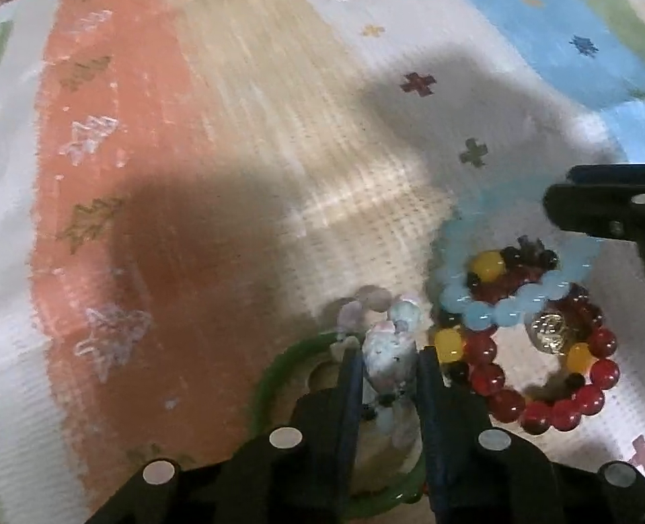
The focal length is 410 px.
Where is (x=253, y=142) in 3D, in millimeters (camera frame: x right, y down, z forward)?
(-37, -61, 205)

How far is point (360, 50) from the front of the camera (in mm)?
228

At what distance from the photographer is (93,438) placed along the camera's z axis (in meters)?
0.150

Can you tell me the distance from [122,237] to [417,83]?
17.7 cm

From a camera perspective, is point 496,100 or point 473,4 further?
point 473,4

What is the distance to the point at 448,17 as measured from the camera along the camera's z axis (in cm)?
24.0

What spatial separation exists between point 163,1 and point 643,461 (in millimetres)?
433

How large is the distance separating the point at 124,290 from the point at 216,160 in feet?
0.257

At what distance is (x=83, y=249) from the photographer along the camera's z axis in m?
0.185

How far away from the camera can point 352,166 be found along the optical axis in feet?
0.640

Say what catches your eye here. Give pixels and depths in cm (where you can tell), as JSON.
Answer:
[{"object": "gold charm", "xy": [547, 333], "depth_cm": 15.8}, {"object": "green bangle", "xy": [264, 390]}, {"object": "pale charm bracelet", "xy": [392, 343]}]

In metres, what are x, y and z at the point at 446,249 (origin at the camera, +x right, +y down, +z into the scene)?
(0.054, -0.006, 0.176)

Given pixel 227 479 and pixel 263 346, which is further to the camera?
pixel 263 346

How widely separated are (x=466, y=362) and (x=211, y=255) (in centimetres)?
11.9

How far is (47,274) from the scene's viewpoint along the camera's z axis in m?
0.180

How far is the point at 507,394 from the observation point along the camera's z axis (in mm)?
142

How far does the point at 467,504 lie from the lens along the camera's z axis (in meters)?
0.061

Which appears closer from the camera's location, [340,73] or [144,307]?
[144,307]
